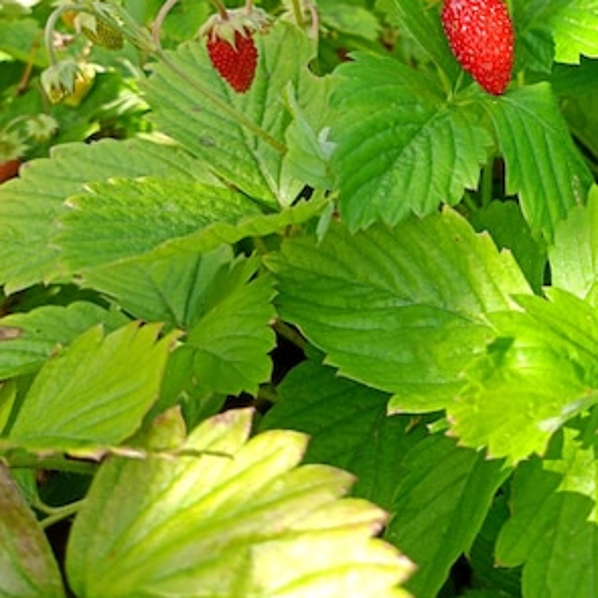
The straight-line distance between the ripe red strawberry near column 479, row 33 and the shaded leaf near column 398, row 303 is 2 inches.
